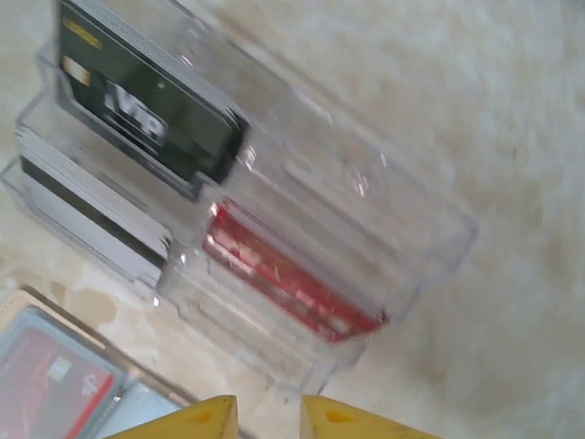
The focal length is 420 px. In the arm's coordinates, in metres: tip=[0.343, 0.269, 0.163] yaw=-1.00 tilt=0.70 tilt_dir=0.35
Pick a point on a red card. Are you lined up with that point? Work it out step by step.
Red card: pixel (289, 280)
Spot straight below the gripper: (220, 379)
Gap right in the picture: about 0.027 m
Gap up in the picture: about 0.048 m
Picture right, in the arm's axes = (cos(yaw), sin(yaw)) = (cos(-1.00), sin(-1.00)) = (0.540, -0.841)
Picture up, in the arm's axes = (-sin(yaw), cos(yaw)) = (0.841, 0.540)
Move = gap right * picture right + gap up * picture up = 0.027 * (0.540, -0.841) + 0.048 * (0.841, 0.540) = (0.055, 0.003) m
Goal = tip + move = (0.343, 0.269) + (0.055, 0.003) = (0.398, 0.272) m
Length of the move = sqrt(0.055^2 + 0.003^2) = 0.055 m
Lined up (within 0.02 m)? 0.055 >= 0.02, so no
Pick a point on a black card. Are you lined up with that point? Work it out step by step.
Black card: pixel (151, 111)
Spot straight below the gripper: (220, 379)
Gap right in the picture: about -0.038 m
Gap up in the picture: about 0.116 m
Picture right, in the arm's axes = (cos(yaw), sin(yaw)) = (cos(-1.00), sin(-1.00)) = (0.540, -0.841)
Picture up, in the arm's axes = (-sin(yaw), cos(yaw)) = (0.841, 0.540)
Move = gap right * picture right + gap up * picture up = -0.038 * (0.540, -0.841) + 0.116 * (0.841, 0.540) = (0.077, 0.095) m
Goal = tip + move = (0.343, 0.269) + (0.077, 0.095) = (0.420, 0.364) m
Length of the move = sqrt(0.077^2 + 0.095^2) = 0.122 m
Lined up (within 0.02 m)? 0.122 >= 0.02, so no
